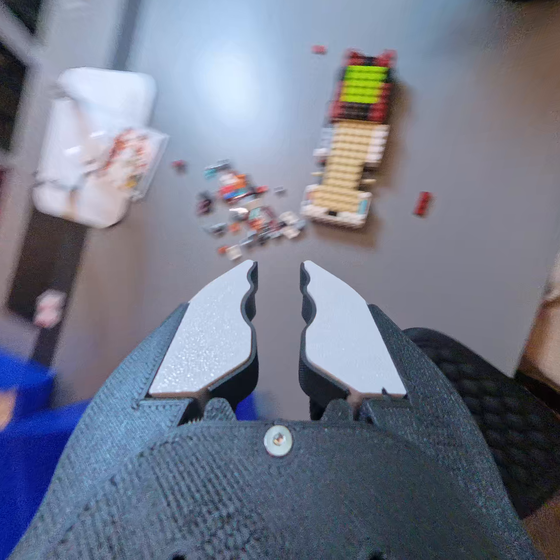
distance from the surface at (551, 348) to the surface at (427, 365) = 267 millimeters
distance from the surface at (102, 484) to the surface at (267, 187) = 294 millimeters
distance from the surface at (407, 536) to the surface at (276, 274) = 257 millimeters
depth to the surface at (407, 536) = 38 millimeters
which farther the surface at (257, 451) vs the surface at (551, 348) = The surface at (551, 348)
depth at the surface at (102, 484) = 43 millimeters
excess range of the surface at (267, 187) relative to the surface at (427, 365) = 223 millimeters
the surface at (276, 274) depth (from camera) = 290 millimeters
